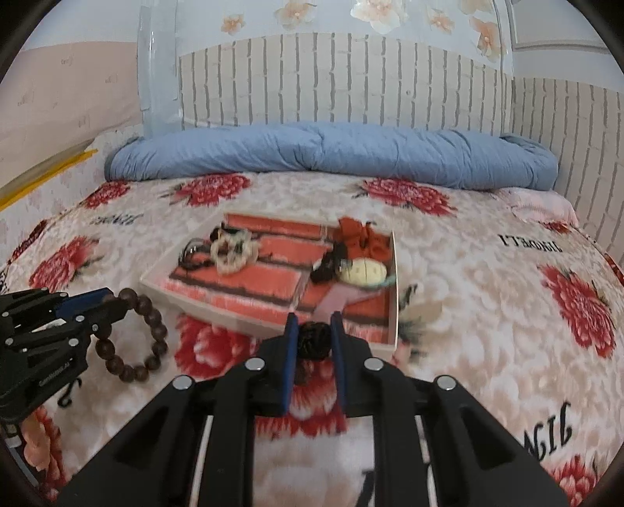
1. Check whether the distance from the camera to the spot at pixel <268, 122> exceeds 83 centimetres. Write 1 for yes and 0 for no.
1
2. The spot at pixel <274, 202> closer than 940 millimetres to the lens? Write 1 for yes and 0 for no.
1
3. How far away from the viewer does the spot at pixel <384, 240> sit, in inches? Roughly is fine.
16 inches
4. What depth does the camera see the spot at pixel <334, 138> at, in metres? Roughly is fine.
0.73 metres
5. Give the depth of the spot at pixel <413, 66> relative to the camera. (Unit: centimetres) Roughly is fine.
81 centimetres
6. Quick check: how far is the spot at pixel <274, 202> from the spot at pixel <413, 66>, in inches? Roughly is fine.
39 inches
